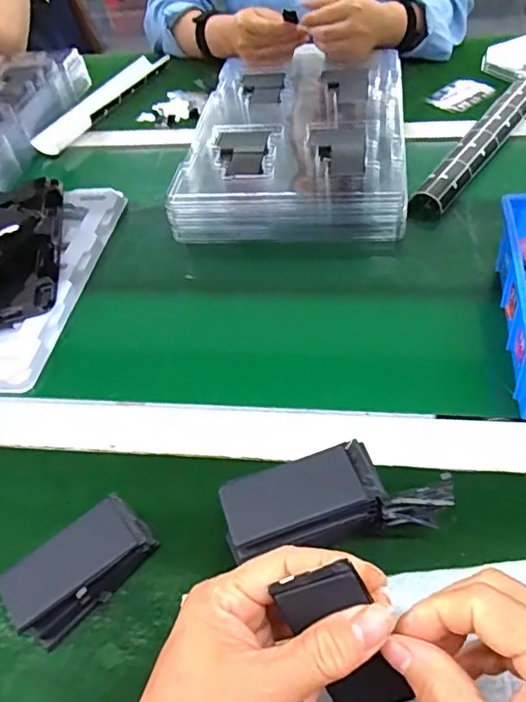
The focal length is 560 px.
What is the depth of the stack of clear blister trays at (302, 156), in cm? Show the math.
Edge pixels: (165, 200), (408, 200)
Actual span ≈ 27.9 cm
Apparent span = 408 − 165 = 243 px
Distance from the camera = focal length × actual span ÷ apparent span = 560 × 27.9 ÷ 243 = 64.3 cm
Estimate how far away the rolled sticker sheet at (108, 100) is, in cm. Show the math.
Edge pixels: (40, 154), (166, 56)
Actual span ≈ 22.9 cm
Apparent span = √((166 − 40)² + (154 − 56)²) = 160 px
Distance from the camera = focal length × actual span ÷ apparent span = 560 × 22.9 ÷ 160 = 80.2 cm
